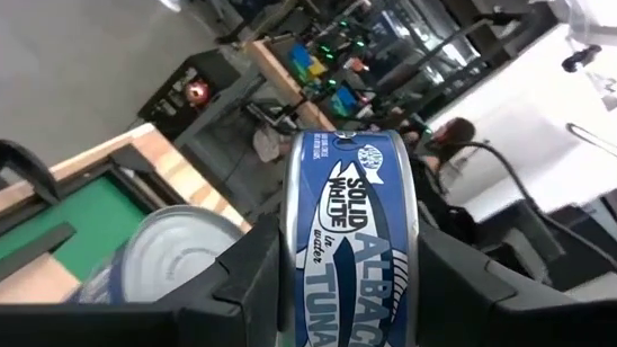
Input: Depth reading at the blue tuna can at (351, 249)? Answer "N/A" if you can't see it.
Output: The photo places the blue tuna can at (351, 249) at a depth of 88 millimeters.
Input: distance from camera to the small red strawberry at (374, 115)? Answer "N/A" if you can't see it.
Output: N/A
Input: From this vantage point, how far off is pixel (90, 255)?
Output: The z-distance from the camera to pixel (90, 255) is 453 millimeters.
